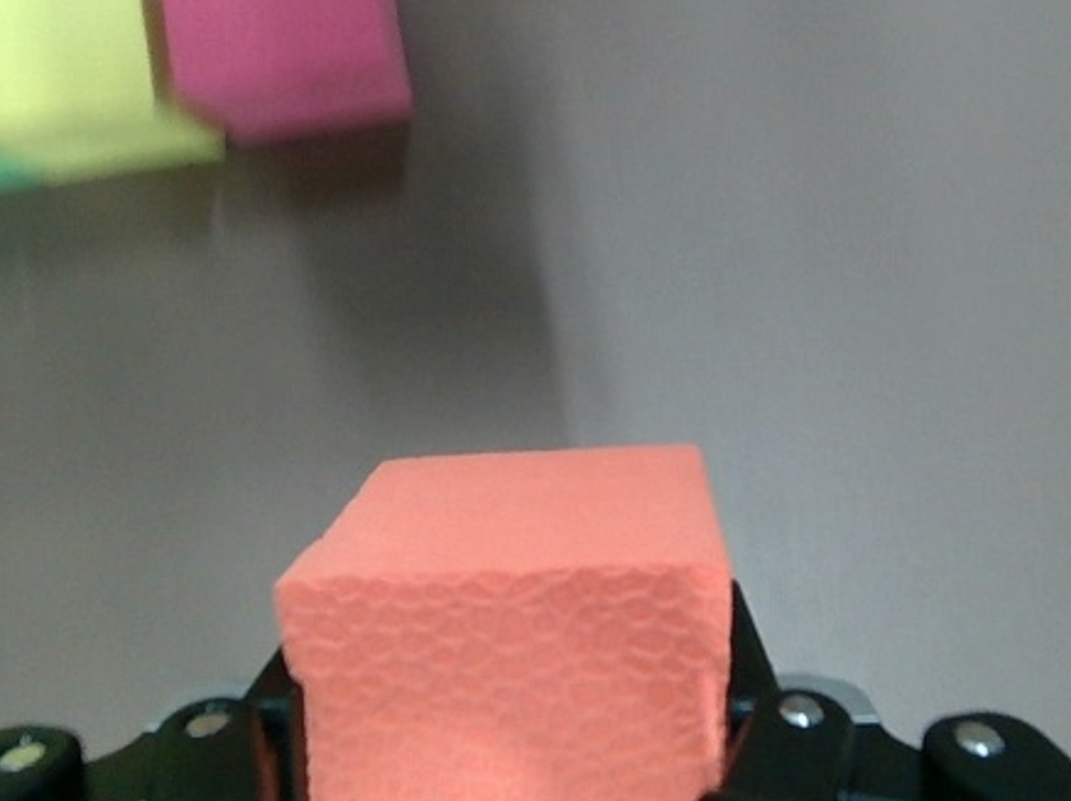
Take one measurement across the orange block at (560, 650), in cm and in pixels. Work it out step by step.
Actual size: about 5.6 cm
Edge pixels: (285, 650), (726, 650)
Apparent size = 726 - 285 = 441 px
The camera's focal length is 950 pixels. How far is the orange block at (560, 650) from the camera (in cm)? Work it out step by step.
Depth = focal length * actual size / apparent size = 950 * 5.6 / 441 = 12.1 cm
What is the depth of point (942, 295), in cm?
31.9
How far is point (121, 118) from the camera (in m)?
0.26
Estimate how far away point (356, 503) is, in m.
0.15
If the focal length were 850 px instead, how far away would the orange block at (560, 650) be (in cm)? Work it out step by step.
Depth = focal length * actual size / apparent size = 850 * 5.6 / 441 = 10.8 cm
